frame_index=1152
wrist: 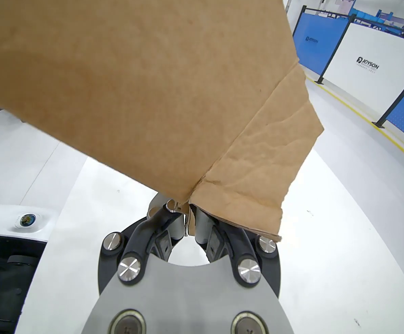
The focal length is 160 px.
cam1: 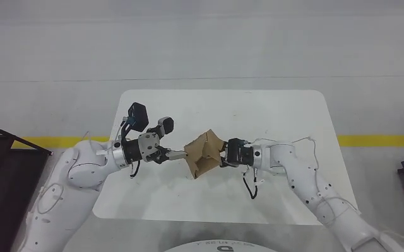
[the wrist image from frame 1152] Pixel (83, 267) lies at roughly 220 mm from the camera.
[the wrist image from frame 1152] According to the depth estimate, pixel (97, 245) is 241 mm from the camera.
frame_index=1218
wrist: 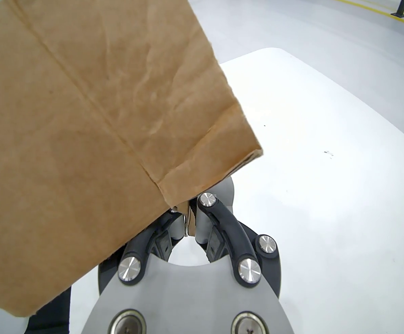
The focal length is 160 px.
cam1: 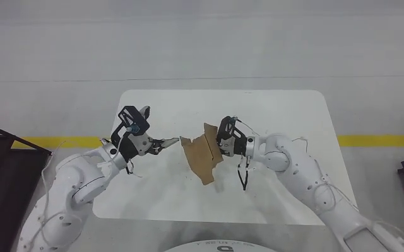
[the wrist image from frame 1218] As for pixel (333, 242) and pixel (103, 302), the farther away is pixel (333, 242).
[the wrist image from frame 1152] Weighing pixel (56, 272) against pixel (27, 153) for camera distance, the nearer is pixel (56, 272).
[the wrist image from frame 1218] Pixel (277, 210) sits 239 mm from the camera.
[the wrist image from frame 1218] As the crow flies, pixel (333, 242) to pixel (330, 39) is 2116 mm.
